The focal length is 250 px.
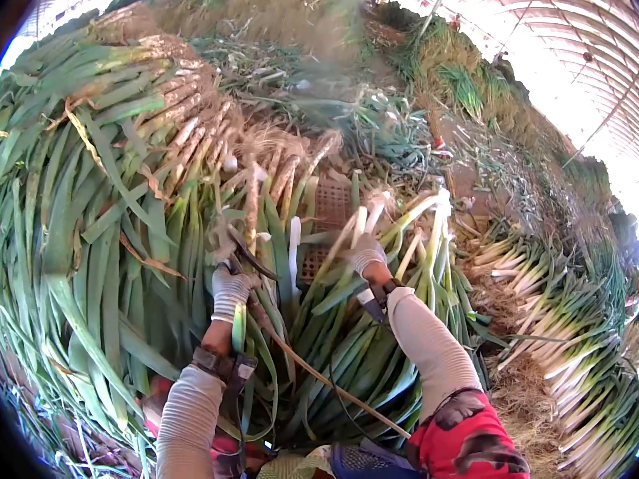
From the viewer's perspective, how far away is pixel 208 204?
1.632 ft

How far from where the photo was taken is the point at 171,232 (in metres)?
0.403

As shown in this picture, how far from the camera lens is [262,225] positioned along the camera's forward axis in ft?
1.844

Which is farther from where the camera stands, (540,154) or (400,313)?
(540,154)

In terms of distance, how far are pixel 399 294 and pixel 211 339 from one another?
308 millimetres

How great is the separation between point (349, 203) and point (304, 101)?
3.027 ft

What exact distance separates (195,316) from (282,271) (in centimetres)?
23.6

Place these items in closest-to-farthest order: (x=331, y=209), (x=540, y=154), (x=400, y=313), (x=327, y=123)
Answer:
(x=400, y=313), (x=331, y=209), (x=327, y=123), (x=540, y=154)

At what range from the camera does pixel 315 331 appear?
53.0cm

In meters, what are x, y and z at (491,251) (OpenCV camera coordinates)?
(0.878, 0.071, 1.038)

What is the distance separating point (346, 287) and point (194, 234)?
0.342 metres

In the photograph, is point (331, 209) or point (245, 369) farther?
point (331, 209)

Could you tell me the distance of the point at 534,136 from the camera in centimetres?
223.3

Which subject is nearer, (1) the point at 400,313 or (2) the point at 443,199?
(1) the point at 400,313

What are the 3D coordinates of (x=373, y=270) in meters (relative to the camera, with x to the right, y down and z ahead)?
(0.100, 0.060, 0.454)

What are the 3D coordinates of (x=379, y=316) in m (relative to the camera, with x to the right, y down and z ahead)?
(0.102, 0.134, 0.403)

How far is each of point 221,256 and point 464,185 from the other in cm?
165.7

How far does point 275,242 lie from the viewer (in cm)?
56.7

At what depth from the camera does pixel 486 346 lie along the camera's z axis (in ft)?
2.206

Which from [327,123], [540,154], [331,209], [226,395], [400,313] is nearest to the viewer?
[226,395]

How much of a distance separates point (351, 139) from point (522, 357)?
51.53 inches

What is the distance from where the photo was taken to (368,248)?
514 mm

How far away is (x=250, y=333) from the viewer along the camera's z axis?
38.3 centimetres
